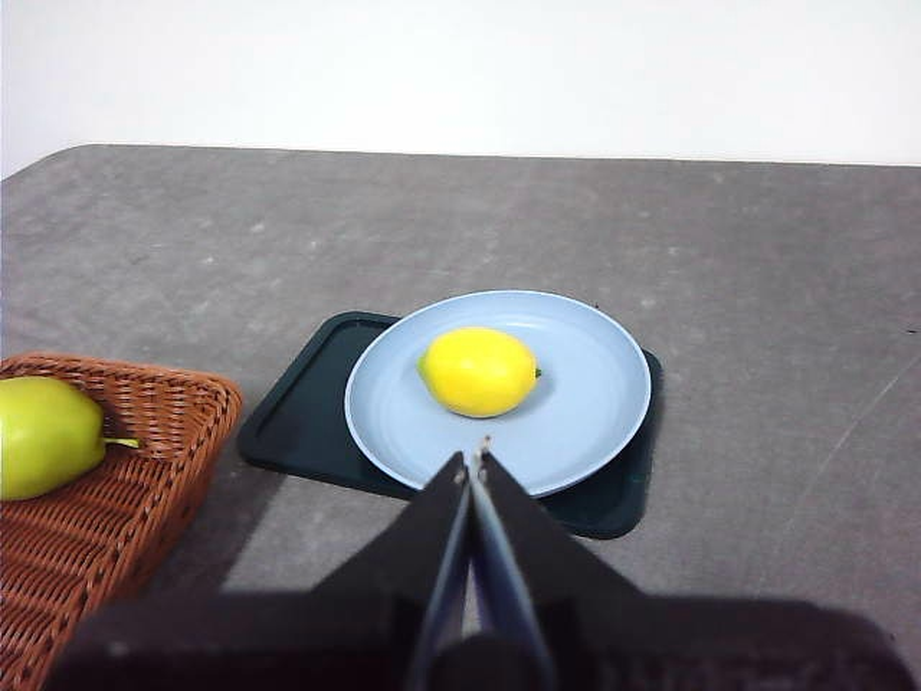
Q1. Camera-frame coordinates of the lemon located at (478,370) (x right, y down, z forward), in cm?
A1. (0.4, 1.7, 39.7)

